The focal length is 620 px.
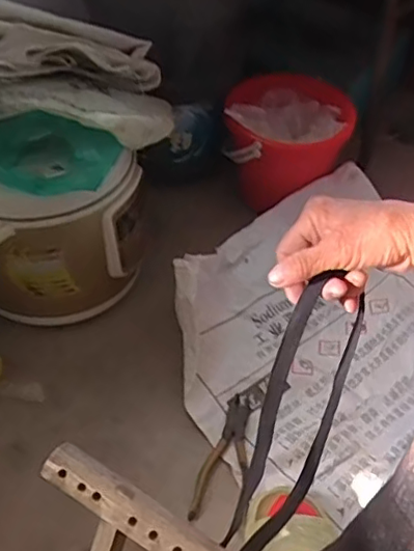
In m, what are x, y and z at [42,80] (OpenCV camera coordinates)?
(-0.202, -0.240, 0.801)

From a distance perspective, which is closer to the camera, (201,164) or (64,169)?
(64,169)

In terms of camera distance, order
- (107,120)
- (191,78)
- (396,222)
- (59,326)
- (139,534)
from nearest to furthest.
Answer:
1. (396,222)
2. (139,534)
3. (107,120)
4. (59,326)
5. (191,78)

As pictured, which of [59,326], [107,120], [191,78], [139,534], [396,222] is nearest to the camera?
[396,222]

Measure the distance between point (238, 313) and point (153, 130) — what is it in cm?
31.2

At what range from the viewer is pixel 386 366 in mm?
902

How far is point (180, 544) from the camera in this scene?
0.490 m

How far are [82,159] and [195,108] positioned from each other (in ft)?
1.240

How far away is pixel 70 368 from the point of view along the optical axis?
3.070 ft

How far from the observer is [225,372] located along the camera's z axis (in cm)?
89.5

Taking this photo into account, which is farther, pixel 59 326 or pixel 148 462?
pixel 59 326

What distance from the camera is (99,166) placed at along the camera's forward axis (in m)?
0.766

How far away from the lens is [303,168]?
3.405 feet

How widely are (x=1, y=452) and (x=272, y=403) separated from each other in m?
0.458

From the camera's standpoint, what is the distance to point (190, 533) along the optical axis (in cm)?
49.6

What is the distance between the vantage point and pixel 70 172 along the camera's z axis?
0.766 meters

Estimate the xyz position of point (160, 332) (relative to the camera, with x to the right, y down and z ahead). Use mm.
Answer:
(-68, 85, 916)

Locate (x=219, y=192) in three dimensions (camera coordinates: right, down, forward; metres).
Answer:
(0.024, -0.152, 1.154)

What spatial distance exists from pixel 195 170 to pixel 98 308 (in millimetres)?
334

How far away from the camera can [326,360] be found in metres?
0.918

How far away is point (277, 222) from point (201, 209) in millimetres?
180

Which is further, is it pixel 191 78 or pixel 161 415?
pixel 191 78

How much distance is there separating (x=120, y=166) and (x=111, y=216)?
0.232ft
